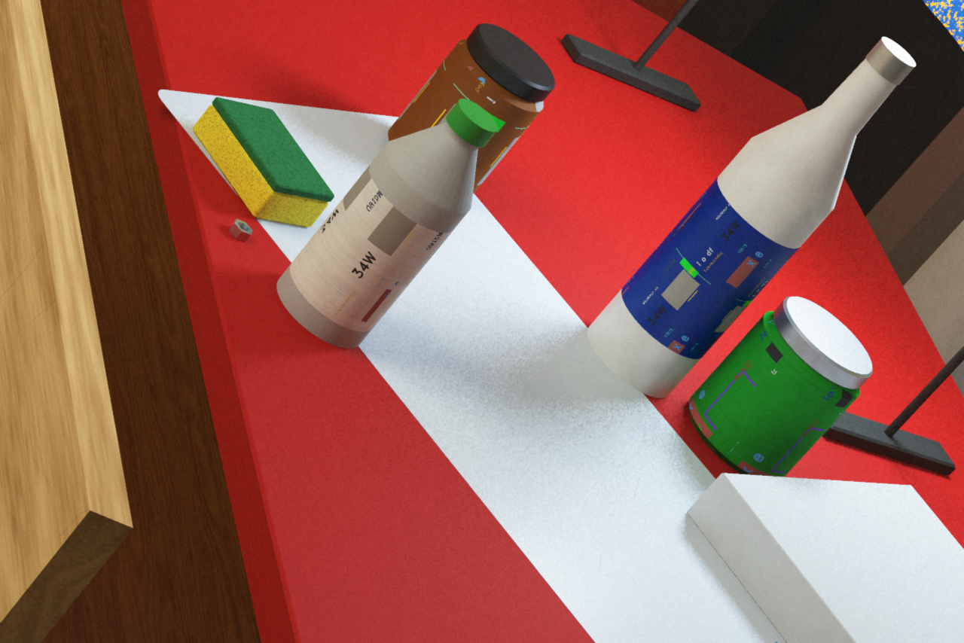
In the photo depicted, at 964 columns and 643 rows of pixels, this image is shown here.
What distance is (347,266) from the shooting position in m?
1.804

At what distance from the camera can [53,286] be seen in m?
1.247

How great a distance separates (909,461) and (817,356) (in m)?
0.303

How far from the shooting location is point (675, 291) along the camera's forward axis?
2.050 meters

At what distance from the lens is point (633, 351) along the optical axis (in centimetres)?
207.0

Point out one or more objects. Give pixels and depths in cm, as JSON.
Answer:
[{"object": "bottle", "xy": [739, 233], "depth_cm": 202.5}]

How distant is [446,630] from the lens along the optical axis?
5.418 ft

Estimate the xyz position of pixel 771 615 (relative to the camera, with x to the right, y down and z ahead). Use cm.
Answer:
(19.1, 19.4, 193.0)

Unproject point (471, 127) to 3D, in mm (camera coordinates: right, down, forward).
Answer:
(-7, -118, 1777)

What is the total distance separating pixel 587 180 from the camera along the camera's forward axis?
2.341 metres

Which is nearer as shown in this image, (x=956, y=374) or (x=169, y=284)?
(x=169, y=284)

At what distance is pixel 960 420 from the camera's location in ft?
8.112

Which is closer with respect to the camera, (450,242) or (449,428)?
(449,428)

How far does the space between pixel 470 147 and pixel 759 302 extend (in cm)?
64.3

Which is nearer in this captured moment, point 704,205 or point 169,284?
point 704,205

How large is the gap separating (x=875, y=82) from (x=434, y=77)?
0.323 metres

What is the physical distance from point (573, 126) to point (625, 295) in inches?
14.39

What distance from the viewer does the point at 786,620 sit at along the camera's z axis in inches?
75.69
